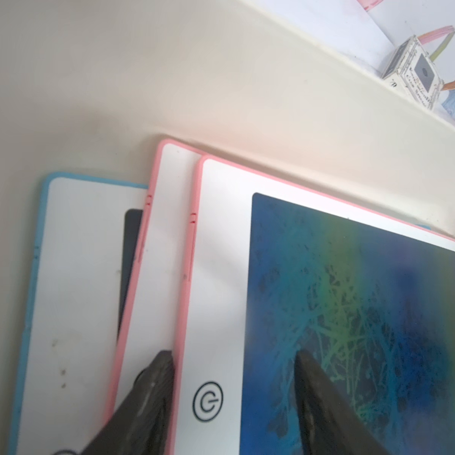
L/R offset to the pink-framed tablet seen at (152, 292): left 0.03 metres
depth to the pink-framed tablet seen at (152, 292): 0.10 metres
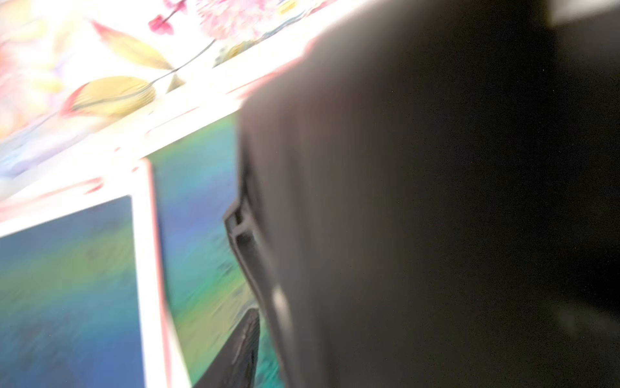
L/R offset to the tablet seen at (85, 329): left 0.14 metres
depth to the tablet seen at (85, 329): 0.14 metres
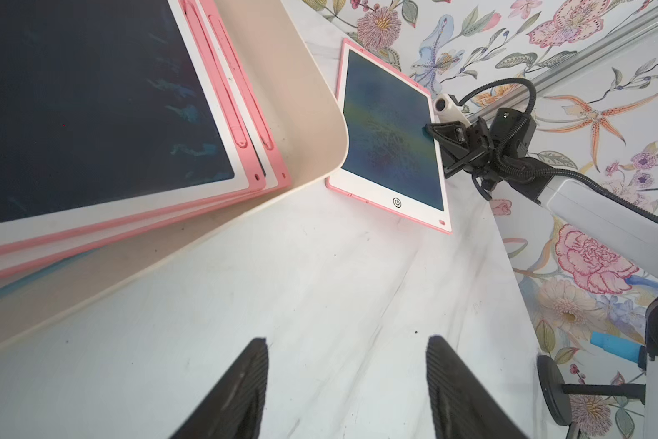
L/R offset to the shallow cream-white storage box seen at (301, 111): left 0.04 metres
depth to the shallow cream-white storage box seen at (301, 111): 0.25 metres
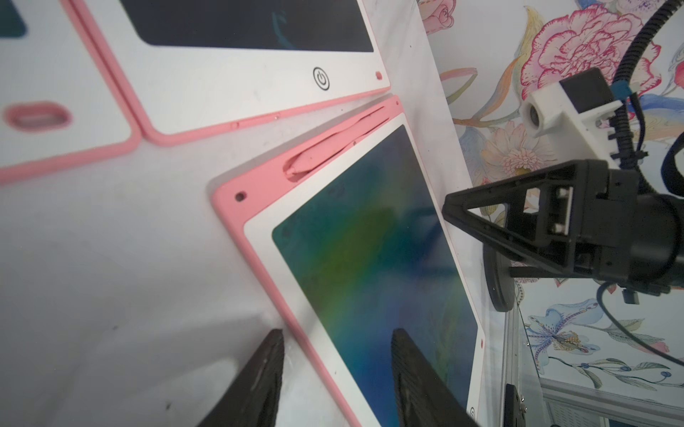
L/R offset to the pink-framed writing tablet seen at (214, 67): left 0.05 metres
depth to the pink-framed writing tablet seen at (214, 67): 0.09 metres
